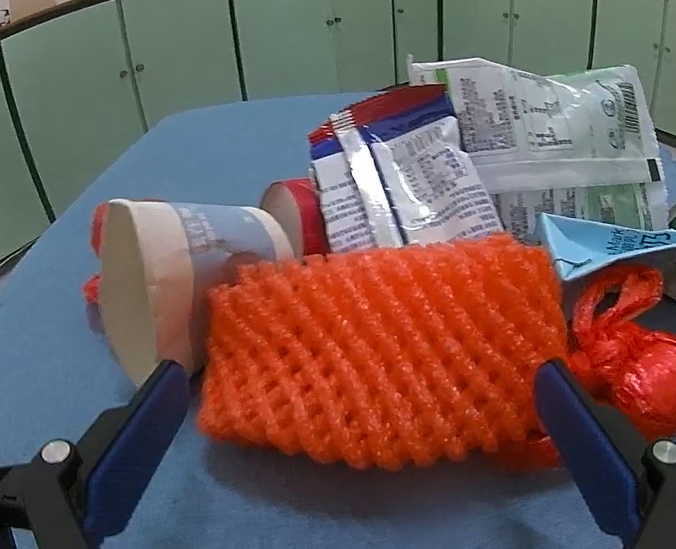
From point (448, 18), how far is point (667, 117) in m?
1.351

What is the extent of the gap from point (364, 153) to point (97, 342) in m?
0.165

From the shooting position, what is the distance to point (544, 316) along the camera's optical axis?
0.117m

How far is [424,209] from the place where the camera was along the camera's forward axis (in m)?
0.170

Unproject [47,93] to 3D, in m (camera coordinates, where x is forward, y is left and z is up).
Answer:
(1.012, 0.939, 0.552)

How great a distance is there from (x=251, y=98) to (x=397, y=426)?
5.519ft

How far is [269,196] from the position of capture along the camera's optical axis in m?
0.204

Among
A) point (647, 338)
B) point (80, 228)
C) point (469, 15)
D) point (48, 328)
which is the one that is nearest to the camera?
point (647, 338)

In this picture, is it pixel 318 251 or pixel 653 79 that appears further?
pixel 653 79

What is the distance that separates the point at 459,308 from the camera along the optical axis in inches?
4.80

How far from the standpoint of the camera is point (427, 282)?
126 mm

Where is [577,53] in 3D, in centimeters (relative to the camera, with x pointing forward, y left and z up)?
(163.7, -118.3, 109.5)

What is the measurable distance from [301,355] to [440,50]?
257.8 cm

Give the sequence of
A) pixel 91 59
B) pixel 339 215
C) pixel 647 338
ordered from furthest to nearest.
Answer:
pixel 91 59, pixel 339 215, pixel 647 338

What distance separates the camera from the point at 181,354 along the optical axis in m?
0.144

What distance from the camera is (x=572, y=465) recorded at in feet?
0.270

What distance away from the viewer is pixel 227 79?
4.771ft

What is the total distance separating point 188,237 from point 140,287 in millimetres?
25

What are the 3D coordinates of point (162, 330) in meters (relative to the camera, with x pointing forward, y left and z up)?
(0.136, 0.061, -0.020)

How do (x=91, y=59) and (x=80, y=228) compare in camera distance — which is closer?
(x=80, y=228)

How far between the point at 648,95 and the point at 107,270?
7.261 ft

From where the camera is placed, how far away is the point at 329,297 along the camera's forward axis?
0.131 meters

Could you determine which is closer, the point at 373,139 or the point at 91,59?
the point at 373,139
